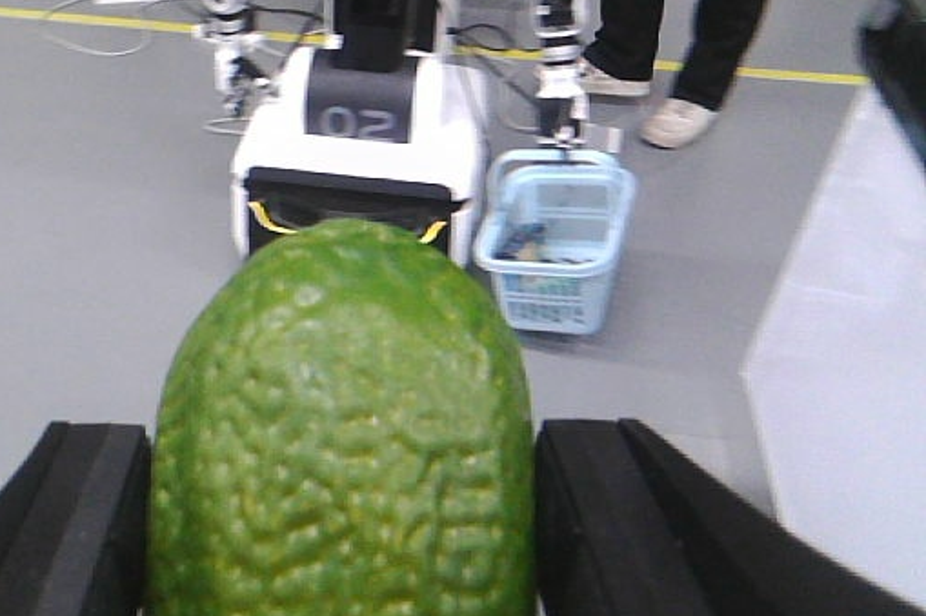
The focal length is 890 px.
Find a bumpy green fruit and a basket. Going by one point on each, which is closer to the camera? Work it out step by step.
Bumpy green fruit: pixel (344, 475), depth: about 9.9 cm
Basket: pixel (555, 304), depth: about 159.8 cm
Comparison: 9.9 < 159.8
Closer to the camera: bumpy green fruit
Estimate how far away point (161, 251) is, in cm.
194.7
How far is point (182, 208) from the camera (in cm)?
207.3
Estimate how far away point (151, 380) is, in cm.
164.4
